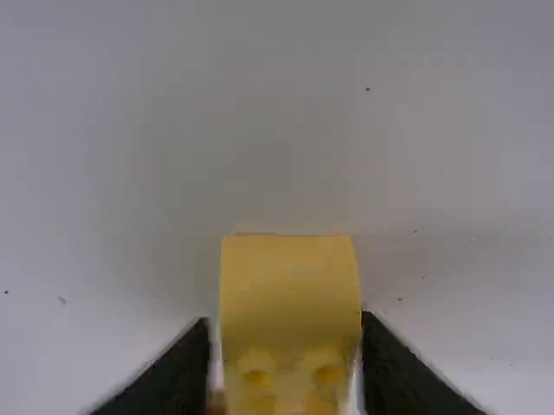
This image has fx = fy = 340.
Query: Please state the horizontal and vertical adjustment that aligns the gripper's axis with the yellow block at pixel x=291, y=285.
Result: 0.1 centimetres right, 2.4 centimetres up.
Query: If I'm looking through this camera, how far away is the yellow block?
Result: Roughly 7.6 centimetres.
